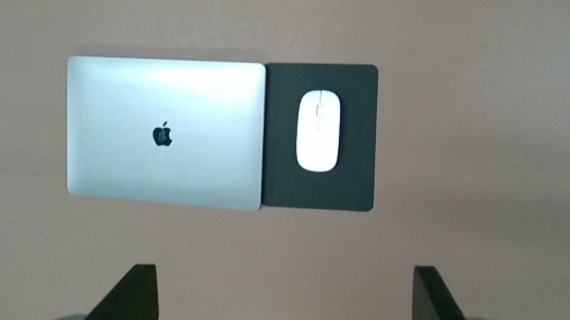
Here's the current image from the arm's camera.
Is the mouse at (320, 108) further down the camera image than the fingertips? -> Nope.
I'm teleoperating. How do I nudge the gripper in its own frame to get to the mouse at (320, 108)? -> The fingertips will meet the mouse at (320, 108) after a gripper-frame move of 2.1 cm to the right, 4.5 cm up and 44.7 cm forward.
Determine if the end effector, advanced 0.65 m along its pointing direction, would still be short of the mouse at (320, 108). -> nope
